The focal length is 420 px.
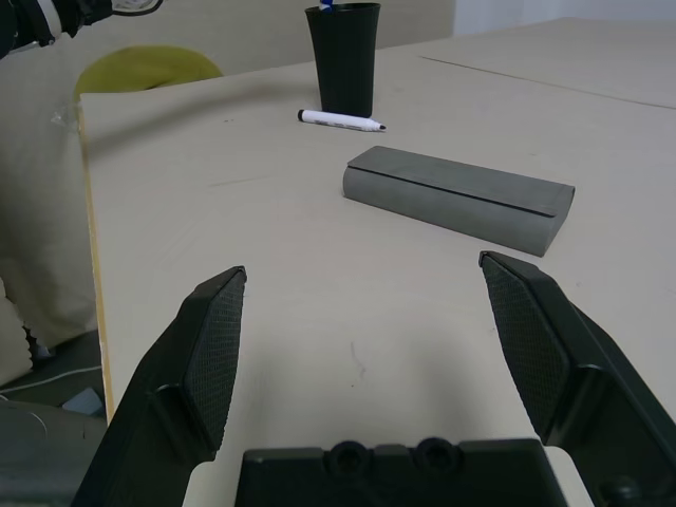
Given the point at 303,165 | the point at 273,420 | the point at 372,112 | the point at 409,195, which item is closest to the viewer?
the point at 273,420

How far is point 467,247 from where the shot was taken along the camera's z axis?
279 millimetres

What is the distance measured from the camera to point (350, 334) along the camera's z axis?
224 millimetres

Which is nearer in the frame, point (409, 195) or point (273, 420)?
point (273, 420)

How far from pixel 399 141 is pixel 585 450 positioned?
38.1 centimetres

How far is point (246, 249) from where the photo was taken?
0.29 metres

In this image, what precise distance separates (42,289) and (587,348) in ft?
4.39

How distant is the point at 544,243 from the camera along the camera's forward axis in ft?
0.83

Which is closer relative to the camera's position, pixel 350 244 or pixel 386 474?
pixel 386 474

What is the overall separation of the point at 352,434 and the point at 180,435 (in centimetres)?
10.9

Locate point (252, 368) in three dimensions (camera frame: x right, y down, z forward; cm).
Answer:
(-4.0, 5.8, 20.7)

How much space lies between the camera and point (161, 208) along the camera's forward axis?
0.34 meters

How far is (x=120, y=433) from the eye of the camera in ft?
0.23

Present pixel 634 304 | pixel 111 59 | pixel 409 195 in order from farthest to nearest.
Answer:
pixel 111 59 > pixel 409 195 > pixel 634 304

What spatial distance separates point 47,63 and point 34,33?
2.487ft

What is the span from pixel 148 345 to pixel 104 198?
200 millimetres

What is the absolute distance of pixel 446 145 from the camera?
417 millimetres

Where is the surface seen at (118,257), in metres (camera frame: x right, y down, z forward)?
(-0.148, 0.003, 0.287)

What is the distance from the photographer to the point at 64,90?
965 millimetres

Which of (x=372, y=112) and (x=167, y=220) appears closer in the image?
(x=167, y=220)

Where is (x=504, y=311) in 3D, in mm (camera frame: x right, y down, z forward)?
(47, 16, 114)

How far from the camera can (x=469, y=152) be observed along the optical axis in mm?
400

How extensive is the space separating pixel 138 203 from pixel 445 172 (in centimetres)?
25.0
